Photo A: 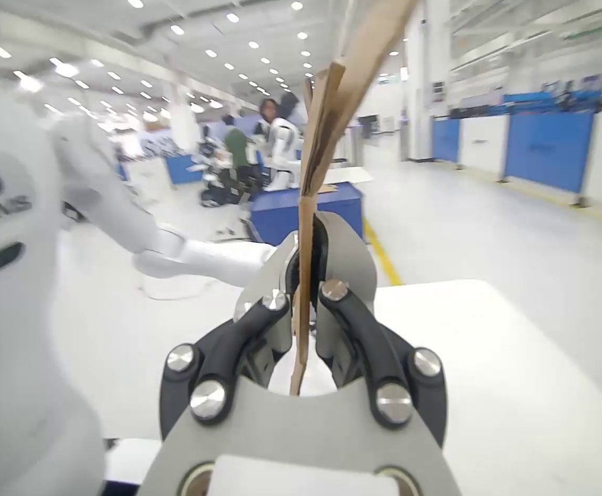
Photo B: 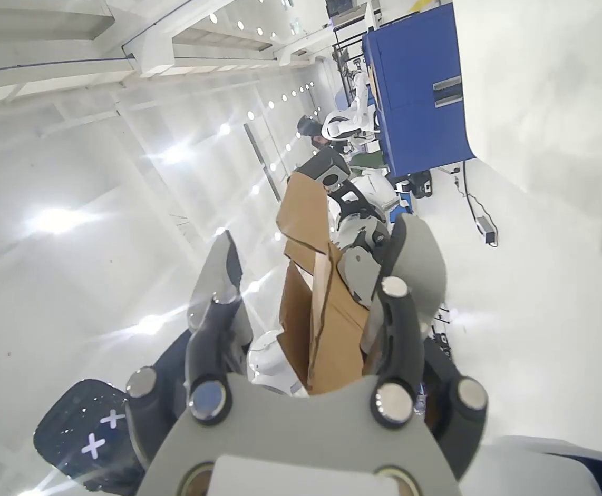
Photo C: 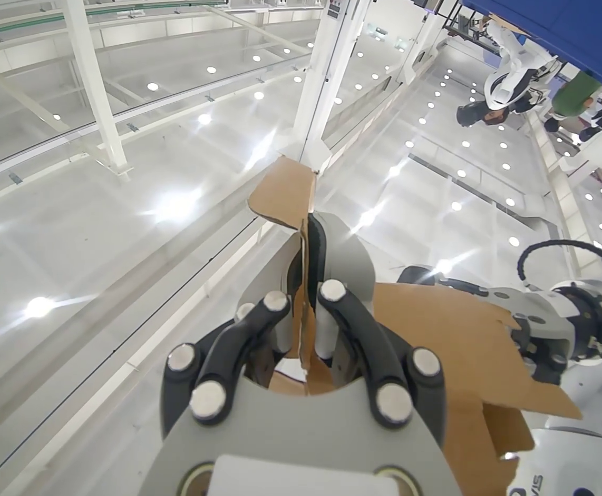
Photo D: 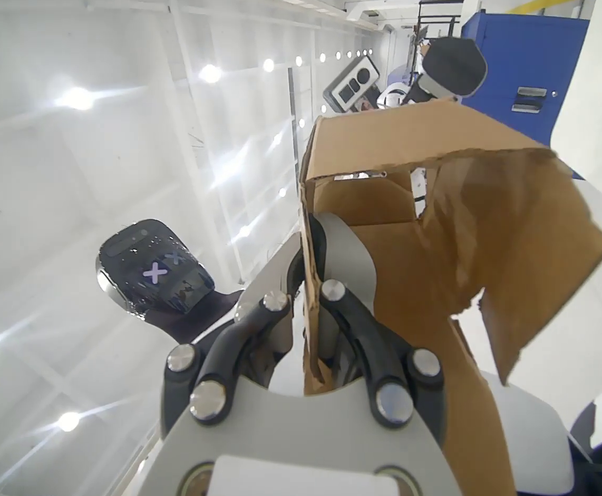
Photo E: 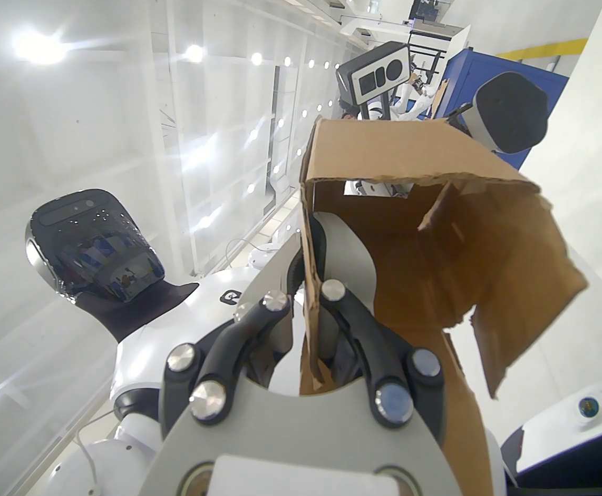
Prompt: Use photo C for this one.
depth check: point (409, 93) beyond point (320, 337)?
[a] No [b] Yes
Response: b

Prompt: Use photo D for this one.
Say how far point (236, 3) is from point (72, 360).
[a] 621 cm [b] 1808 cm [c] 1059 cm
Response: a

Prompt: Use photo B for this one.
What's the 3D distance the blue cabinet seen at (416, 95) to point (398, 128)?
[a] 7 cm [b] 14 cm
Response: b

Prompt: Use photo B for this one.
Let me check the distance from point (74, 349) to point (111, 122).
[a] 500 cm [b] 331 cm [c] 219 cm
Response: b

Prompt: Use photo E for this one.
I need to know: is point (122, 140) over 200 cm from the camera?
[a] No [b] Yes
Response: b

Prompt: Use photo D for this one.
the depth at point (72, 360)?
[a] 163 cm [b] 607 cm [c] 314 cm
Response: c

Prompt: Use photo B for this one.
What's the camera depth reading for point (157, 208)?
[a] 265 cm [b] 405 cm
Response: b

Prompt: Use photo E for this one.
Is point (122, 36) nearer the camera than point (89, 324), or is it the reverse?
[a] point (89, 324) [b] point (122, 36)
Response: b

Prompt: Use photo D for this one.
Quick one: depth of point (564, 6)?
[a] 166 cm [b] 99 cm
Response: a

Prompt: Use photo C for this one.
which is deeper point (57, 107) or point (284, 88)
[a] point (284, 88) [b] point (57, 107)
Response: a

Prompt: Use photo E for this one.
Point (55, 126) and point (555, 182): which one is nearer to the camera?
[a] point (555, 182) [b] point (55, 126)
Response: a

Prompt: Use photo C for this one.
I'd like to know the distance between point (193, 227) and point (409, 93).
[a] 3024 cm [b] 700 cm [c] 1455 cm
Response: b

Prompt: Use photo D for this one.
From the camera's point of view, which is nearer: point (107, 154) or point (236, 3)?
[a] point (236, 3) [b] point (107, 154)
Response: b

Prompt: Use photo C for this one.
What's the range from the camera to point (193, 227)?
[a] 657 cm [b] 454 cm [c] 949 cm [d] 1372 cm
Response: b

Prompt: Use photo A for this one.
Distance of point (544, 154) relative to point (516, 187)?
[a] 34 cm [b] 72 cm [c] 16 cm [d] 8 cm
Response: b

